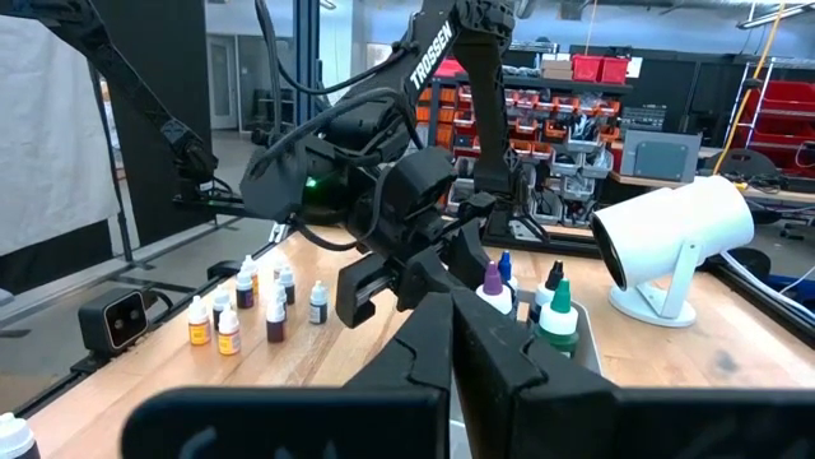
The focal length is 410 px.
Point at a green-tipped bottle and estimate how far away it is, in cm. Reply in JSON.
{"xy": [555, 329], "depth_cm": 30.9}
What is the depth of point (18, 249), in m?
1.830
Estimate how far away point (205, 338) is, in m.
0.406
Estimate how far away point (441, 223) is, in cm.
35.0
